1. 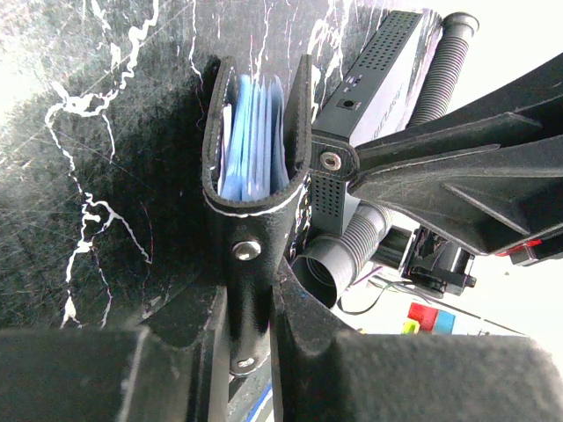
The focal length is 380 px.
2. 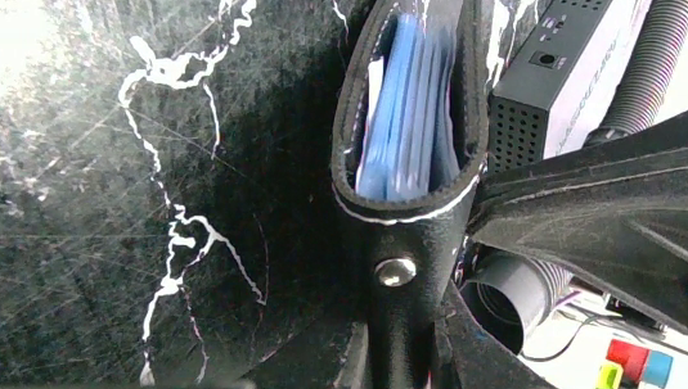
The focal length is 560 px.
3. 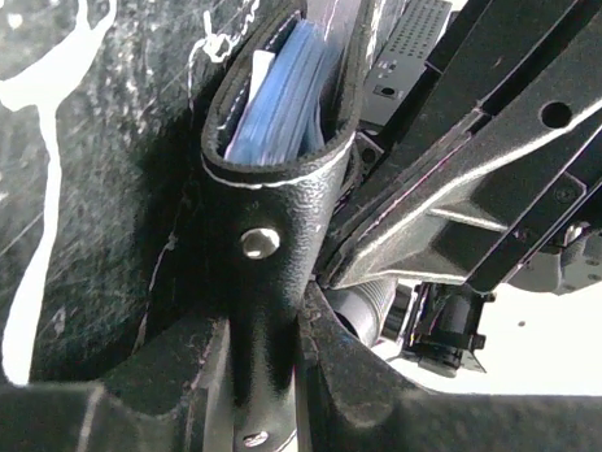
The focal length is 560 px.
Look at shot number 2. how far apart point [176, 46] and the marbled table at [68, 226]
Roughly 3 centimeters
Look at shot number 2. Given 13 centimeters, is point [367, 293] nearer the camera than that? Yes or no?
Yes
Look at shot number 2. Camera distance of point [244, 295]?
Roughly 12 centimeters
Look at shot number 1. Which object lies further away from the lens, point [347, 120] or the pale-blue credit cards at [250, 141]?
Point [347, 120]
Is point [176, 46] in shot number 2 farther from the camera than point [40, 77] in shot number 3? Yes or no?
Yes
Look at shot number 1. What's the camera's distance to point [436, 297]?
Roughly 50 centimeters
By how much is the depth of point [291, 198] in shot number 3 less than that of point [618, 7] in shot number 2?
18 centimeters
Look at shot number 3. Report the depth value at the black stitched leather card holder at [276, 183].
Roughly 9 centimeters
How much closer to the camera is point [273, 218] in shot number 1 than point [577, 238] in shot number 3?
19 centimeters
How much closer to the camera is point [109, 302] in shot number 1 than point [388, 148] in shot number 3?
5 centimeters
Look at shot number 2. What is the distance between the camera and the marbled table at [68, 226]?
Roughly 8 centimeters
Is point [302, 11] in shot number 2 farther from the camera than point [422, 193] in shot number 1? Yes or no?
No
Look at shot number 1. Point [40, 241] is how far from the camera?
Roughly 9 centimeters
